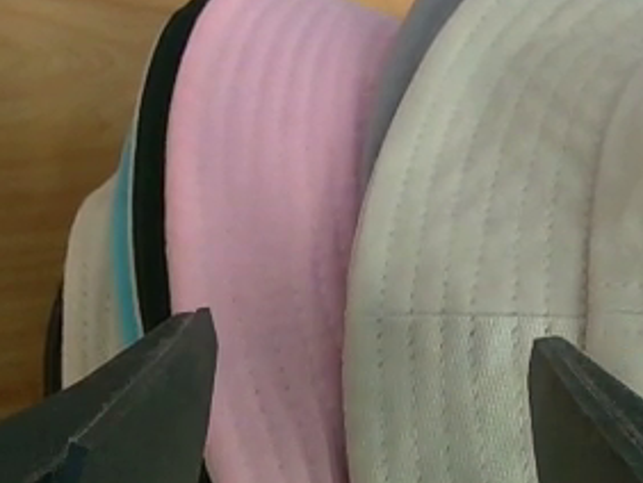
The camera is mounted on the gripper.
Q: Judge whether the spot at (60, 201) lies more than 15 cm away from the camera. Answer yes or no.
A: yes
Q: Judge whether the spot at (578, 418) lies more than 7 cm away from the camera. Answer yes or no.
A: yes
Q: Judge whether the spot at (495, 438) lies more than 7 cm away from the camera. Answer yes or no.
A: yes
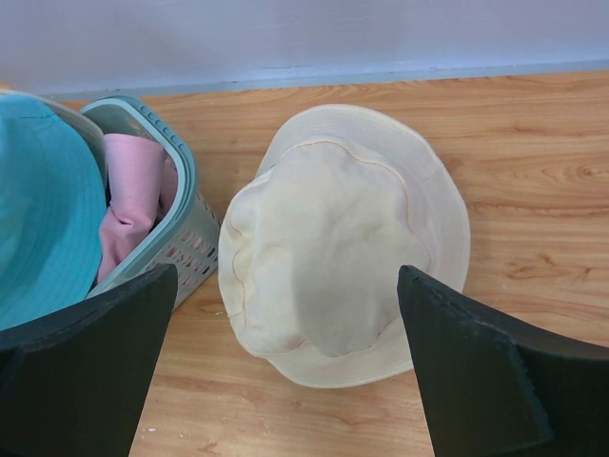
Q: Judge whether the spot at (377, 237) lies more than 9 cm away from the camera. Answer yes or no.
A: yes
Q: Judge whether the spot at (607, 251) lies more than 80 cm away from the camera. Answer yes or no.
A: no
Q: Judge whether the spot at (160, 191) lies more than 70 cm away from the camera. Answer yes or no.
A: no
